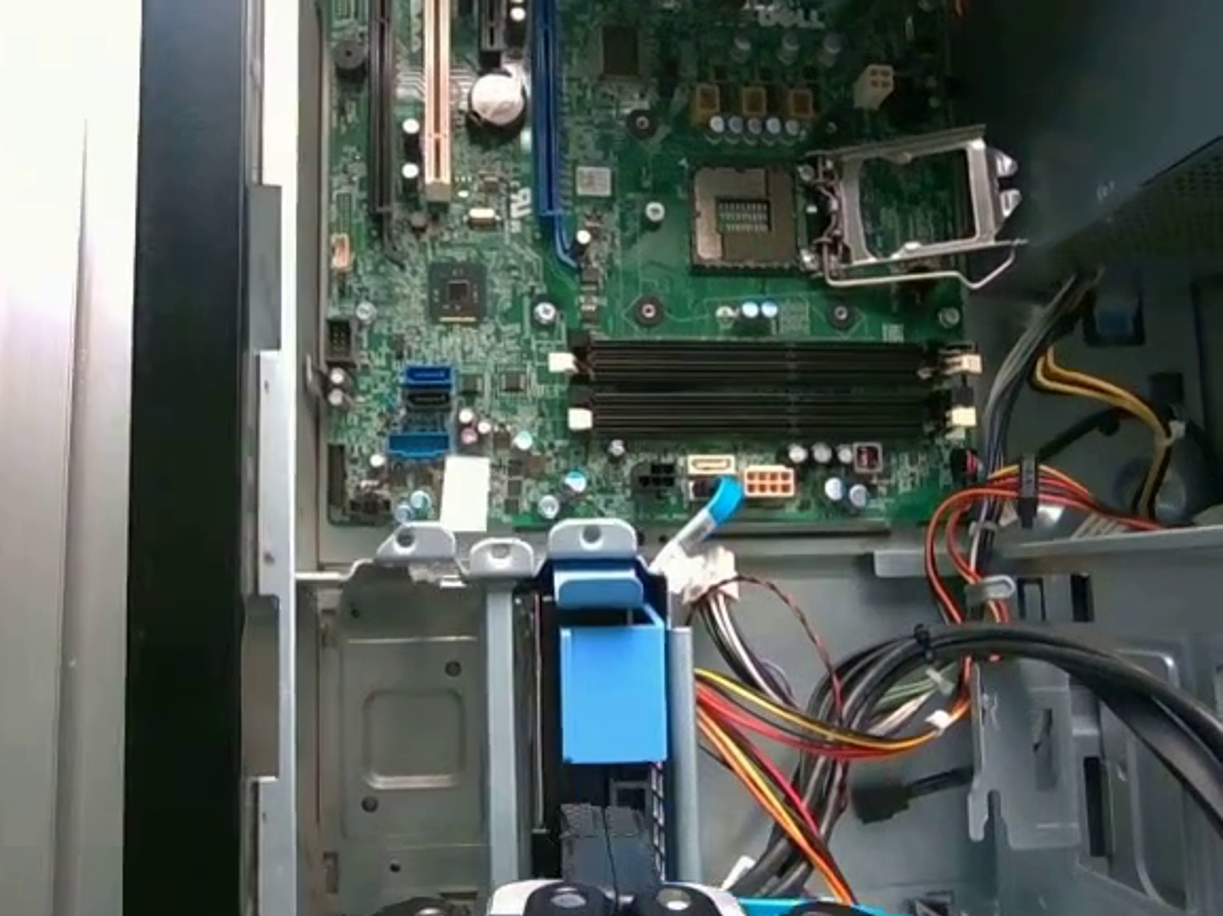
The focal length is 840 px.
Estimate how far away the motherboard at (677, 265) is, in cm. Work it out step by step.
Physical span ≈ 23.2 cm
Edges: (326, 265), (955, 265)
Span in the image = 955 − 326 = 629 px
Distance = focal length × physical span / span in the image = 840 × 23.2 / 629 = 31.0 cm
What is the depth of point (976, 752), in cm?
26.6
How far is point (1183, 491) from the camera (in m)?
0.328
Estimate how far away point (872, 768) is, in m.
0.319
